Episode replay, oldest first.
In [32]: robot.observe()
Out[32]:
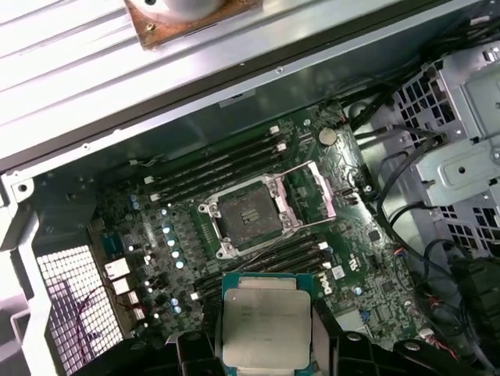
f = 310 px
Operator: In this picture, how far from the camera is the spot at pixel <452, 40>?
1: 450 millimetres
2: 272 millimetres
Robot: 2
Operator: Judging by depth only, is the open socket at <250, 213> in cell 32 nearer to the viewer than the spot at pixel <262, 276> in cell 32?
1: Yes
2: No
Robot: 2
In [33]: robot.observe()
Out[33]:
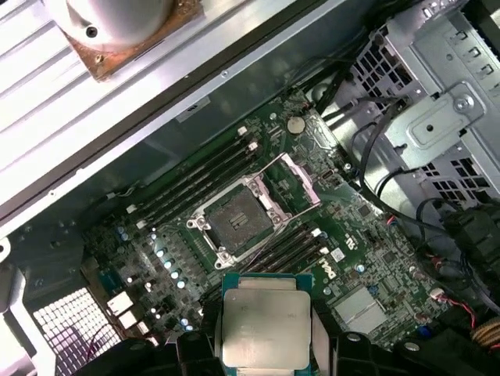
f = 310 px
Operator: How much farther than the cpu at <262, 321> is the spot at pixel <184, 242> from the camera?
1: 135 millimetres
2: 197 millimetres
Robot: 2
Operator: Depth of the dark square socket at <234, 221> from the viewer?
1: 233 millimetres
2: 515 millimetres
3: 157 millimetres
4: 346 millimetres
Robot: 4
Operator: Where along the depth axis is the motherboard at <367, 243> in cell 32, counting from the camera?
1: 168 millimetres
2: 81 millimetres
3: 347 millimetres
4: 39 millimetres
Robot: 3
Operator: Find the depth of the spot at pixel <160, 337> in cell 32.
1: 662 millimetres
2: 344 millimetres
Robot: 2
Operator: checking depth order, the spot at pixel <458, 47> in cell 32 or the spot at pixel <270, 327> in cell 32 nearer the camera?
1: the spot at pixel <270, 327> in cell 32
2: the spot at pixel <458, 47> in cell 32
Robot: 1
